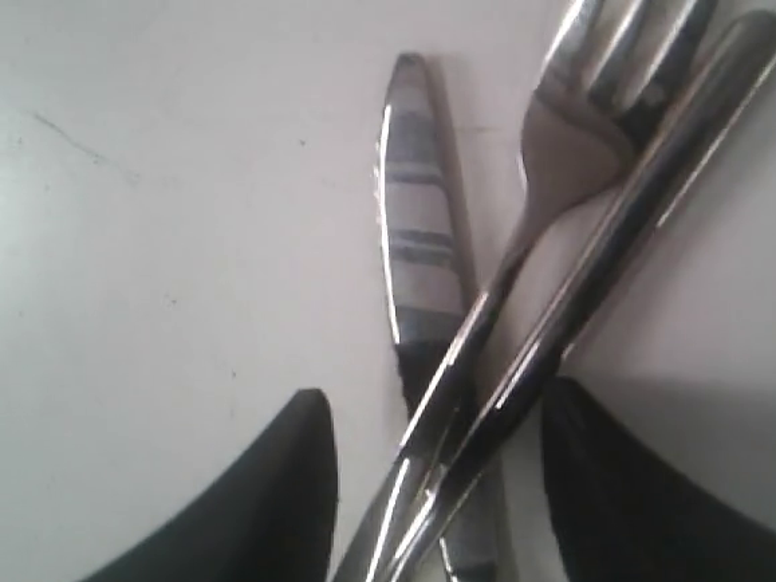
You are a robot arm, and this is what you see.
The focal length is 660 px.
1. What is the depth value of the fork at [597, 107] in m?
0.119 meters
2. Compute the x-y correction (gripper frame, no approach) needed to point the gripper at the fork at [597, 107]. Use m.
0.031 meters right, then 0.062 meters up
